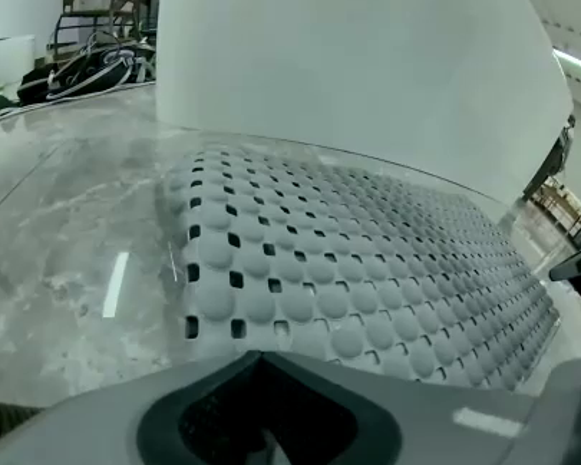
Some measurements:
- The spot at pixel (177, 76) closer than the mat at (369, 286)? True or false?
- False
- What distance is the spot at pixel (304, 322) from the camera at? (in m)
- 0.126 m
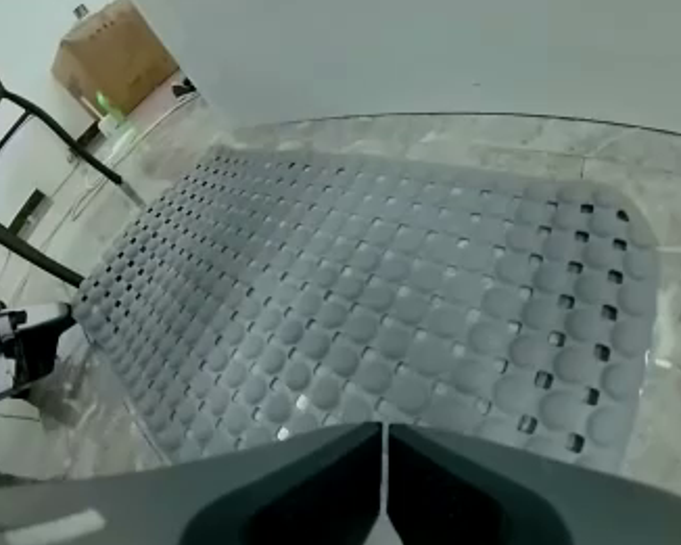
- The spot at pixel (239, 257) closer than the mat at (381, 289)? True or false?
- False
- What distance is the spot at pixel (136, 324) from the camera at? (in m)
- 0.386 m
